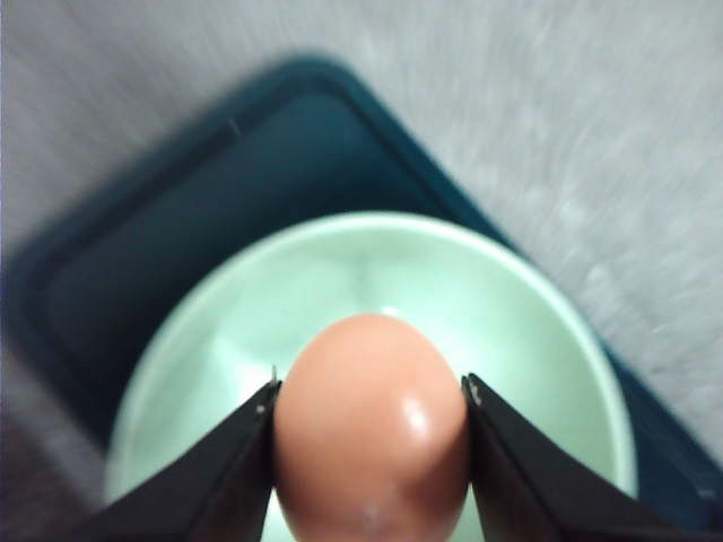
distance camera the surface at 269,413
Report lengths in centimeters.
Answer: 10.6 centimeters
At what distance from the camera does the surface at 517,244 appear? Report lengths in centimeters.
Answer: 21.7 centimeters
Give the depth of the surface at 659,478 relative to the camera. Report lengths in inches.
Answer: 8.0 inches
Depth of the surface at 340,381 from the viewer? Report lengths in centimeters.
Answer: 9.9 centimeters
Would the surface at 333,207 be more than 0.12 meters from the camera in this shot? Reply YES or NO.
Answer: YES
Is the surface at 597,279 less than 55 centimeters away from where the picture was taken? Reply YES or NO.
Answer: YES
